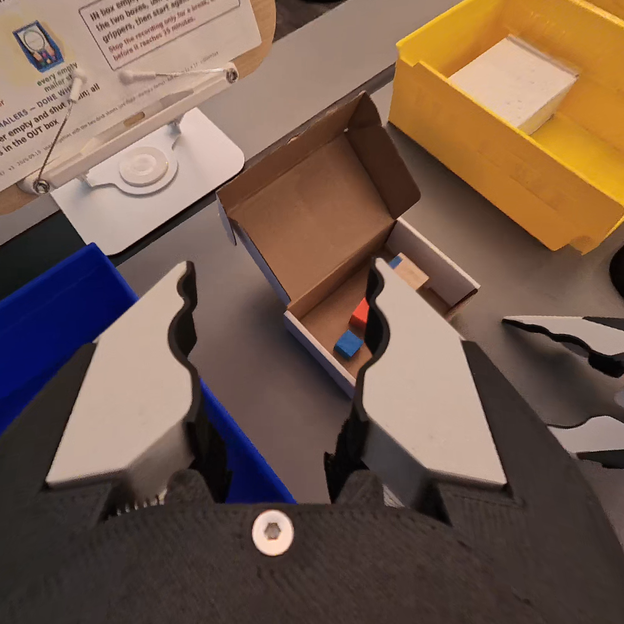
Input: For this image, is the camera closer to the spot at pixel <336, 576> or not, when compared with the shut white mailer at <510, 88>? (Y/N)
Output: Y.
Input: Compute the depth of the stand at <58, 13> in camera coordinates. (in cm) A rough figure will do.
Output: 21 centimeters.
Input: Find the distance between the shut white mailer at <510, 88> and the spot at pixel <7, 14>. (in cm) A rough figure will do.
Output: 50 centimeters.
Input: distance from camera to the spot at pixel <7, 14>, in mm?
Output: 200 millimeters.
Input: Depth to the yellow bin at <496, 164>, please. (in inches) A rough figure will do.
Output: 15 inches.
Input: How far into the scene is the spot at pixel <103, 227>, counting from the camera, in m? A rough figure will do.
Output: 0.40 meters.
